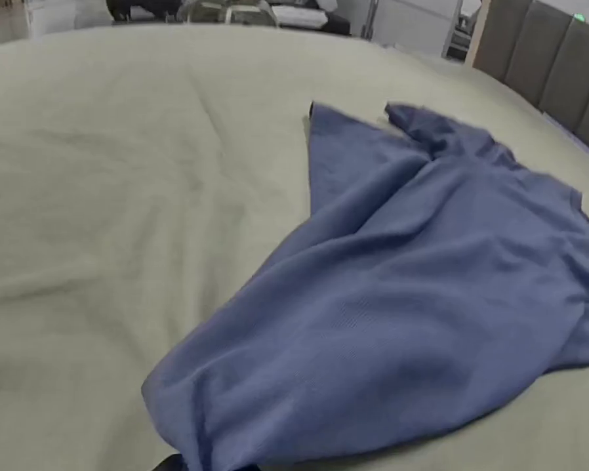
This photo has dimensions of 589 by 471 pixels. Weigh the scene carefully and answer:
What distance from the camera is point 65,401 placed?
0.141 m

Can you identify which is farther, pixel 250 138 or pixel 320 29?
pixel 320 29

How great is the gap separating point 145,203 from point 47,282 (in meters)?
0.096

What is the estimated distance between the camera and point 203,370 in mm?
137

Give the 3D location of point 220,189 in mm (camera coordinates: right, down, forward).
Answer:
(-57, -37, 288)

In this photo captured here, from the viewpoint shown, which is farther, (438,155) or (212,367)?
(438,155)

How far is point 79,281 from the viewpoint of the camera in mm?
193

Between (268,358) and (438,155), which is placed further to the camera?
(438,155)

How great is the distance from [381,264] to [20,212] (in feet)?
0.848

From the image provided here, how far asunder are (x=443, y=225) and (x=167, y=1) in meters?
3.797

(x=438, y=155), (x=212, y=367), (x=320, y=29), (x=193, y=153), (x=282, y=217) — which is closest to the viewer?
(x=212, y=367)

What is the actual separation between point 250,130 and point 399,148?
0.160 m

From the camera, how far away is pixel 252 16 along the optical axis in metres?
1.366

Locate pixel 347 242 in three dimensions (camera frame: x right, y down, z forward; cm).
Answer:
(3.2, 0.4, 22.7)

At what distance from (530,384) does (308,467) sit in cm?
15.9

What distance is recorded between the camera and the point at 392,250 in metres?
0.244

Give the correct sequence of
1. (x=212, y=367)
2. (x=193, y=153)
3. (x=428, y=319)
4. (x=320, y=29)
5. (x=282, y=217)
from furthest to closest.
(x=320, y=29) > (x=193, y=153) > (x=282, y=217) > (x=428, y=319) > (x=212, y=367)

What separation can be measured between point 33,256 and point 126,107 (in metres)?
0.247

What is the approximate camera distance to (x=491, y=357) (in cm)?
19.9

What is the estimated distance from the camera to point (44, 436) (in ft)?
0.410

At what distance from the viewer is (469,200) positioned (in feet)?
1.129

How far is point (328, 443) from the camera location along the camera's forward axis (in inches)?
5.44

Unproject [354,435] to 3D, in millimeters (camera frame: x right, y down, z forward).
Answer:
(29, 84, 145)
